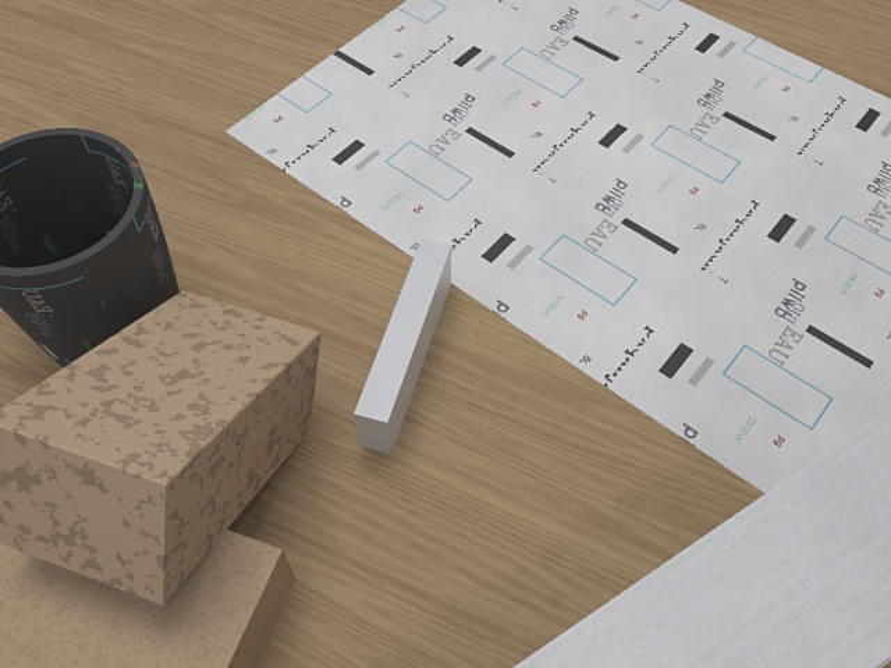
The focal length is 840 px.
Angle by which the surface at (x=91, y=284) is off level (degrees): 87
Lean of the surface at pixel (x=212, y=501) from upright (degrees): 0
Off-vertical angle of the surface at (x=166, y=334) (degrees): 59
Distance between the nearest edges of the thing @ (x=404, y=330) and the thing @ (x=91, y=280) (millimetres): 78
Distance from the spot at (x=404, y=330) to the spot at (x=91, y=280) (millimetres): 100
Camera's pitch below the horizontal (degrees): 57
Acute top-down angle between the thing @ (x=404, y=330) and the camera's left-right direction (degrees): 74
